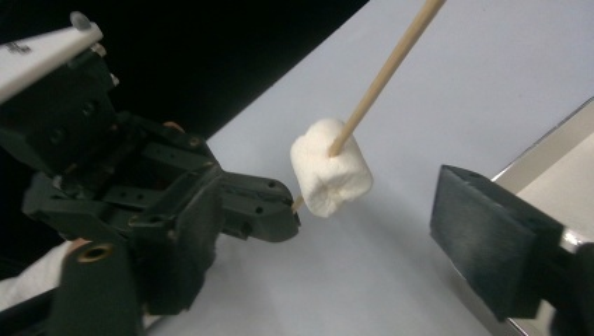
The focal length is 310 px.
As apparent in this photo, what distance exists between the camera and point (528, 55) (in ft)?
0.776

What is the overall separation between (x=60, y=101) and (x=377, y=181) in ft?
0.680

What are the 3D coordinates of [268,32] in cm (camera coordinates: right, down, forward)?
(-5.9, -28.2, 63.5)

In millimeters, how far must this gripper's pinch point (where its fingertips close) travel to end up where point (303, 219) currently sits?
153

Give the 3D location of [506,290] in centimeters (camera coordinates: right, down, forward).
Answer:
(5.1, 3.0, 7.3)

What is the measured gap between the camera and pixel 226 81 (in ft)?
2.201

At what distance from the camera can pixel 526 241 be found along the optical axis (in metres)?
0.066

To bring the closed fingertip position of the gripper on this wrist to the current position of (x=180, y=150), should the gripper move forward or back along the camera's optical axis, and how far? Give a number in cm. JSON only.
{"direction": "forward", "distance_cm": 6.5}

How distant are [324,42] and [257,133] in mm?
169

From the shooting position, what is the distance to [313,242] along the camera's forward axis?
9.49 inches

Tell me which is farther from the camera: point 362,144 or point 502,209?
point 362,144

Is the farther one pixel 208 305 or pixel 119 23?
pixel 119 23

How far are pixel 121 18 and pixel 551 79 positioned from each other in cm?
64.2

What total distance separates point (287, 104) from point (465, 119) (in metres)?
0.214

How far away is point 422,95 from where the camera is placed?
10.67 inches

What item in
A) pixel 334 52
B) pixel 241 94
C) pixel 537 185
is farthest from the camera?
pixel 241 94

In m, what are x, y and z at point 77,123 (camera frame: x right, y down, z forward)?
(-0.113, -0.023, 0.156)

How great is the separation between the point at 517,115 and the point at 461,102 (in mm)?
42

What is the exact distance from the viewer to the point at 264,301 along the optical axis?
0.233 meters

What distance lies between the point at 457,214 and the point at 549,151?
134 millimetres

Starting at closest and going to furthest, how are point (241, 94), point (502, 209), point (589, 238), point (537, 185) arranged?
point (502, 209), point (589, 238), point (537, 185), point (241, 94)

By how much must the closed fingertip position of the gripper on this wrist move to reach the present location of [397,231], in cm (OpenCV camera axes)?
(6.0, 3.7, 9.6)

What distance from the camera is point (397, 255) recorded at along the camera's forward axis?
0.654ft

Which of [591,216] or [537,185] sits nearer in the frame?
[591,216]

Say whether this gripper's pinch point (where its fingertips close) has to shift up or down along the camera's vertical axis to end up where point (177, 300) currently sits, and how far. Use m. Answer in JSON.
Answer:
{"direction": "down", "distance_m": 0.023}

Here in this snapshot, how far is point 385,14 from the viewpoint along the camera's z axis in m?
0.388

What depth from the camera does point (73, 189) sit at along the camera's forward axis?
160 millimetres
